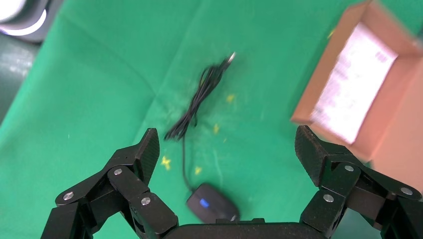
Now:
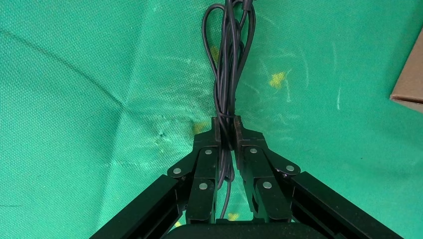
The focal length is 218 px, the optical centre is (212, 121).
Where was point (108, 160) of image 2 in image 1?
[142, 120]
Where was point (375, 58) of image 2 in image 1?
[282, 96]
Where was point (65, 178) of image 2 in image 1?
[120, 124]
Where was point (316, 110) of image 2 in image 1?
[249, 117]
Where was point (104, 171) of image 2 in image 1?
[138, 125]
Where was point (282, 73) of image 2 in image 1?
[233, 95]
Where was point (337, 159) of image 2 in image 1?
[260, 148]
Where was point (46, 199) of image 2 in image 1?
[108, 133]
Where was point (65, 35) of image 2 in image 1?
[139, 61]
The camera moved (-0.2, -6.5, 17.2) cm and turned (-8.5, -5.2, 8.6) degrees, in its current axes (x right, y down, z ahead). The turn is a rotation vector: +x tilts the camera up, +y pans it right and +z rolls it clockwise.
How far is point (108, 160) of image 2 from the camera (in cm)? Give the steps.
Same point in image 1: (142, 120)
Lens distortion: small
Without the rotation = (142, 120) rotated by (8.5, 5.2, -8.6) degrees = (161, 97)
Disparity in y = 97 - 160 = -63 px
Pixels from centre = 97 - 121 = -24 px
Depth = (focal length · move down - pixels from centre · move ahead) / disparity = (218 · (-6.5) - (-24) · 17.2) / (-63) = (-1417 - (-412.8)) / (-63) = -1004.2 / (-63) = 15.9 cm
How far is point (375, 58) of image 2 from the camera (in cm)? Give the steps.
Same point in image 1: (282, 96)
Lens distortion: small
Without the rotation = (282, 96) rotated by (8.5, 5.2, -8.6) degrees = (300, 48)
Disparity in x = 300 - 375 = -75 px
Pixels from centre = 300 - 212 = 88 px
Depth = (focal length · move right - pixels from centre · move ahead) / disparity = (218 · (-0.2) - 88 · 17.2) / (-75) = (-43.6 - 1513.6) / (-75) = -1557.2 / (-75) = 20.8 cm
